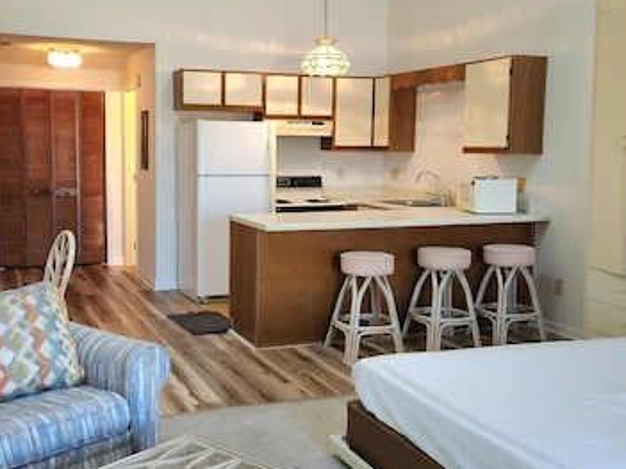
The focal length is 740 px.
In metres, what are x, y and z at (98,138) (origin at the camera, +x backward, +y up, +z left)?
(-8.21, 1.09, 2.41)

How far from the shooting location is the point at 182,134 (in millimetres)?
6684

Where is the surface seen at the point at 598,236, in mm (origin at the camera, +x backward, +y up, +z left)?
(-4461, -8, -1666)

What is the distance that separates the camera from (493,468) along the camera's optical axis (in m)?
2.38

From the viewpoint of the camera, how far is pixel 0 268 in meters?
8.03

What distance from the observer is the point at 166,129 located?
6.79 m

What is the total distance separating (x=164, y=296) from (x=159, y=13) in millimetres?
2574

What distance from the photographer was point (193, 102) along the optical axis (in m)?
6.55

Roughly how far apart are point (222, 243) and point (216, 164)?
0.70 metres

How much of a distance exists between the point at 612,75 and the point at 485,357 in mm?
2001

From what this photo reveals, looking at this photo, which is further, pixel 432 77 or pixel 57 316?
pixel 432 77

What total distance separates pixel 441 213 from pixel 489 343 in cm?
99

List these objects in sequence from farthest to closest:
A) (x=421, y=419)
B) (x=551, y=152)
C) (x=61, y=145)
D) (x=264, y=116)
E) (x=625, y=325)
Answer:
(x=61, y=145)
(x=264, y=116)
(x=551, y=152)
(x=625, y=325)
(x=421, y=419)

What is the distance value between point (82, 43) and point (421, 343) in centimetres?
402

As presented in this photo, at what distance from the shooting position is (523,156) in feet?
18.9

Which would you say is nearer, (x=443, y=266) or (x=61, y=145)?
(x=443, y=266)

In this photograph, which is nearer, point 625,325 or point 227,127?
point 625,325

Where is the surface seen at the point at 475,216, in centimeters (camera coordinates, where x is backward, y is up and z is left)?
(-534, 13, -114)

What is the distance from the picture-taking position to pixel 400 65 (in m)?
7.32

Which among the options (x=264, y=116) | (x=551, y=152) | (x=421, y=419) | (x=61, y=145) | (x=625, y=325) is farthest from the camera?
(x=61, y=145)

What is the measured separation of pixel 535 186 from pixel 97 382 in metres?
3.83

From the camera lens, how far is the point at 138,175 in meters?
7.58

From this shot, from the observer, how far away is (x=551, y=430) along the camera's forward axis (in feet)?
8.06
